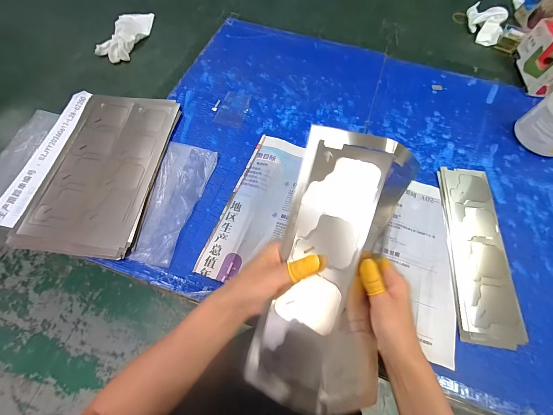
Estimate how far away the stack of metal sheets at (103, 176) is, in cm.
43.7
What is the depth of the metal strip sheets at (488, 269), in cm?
39.6
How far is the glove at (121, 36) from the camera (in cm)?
59.7
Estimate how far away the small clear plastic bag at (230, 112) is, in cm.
50.6
